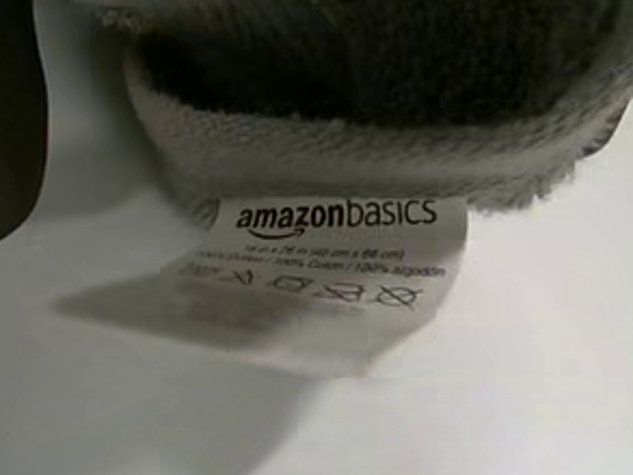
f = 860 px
The spot at (x=597, y=227) has a depth from the camera of 28.8cm.
Comparing the spot at (x=551, y=327) and the spot at (x=601, y=227), the more distant object is the spot at (x=601, y=227).
The depth of the spot at (x=560, y=307) is 23.8cm.
In the comparison between the spot at (x=588, y=372) and the spot at (x=605, y=206), the closer to the camera is the spot at (x=588, y=372).
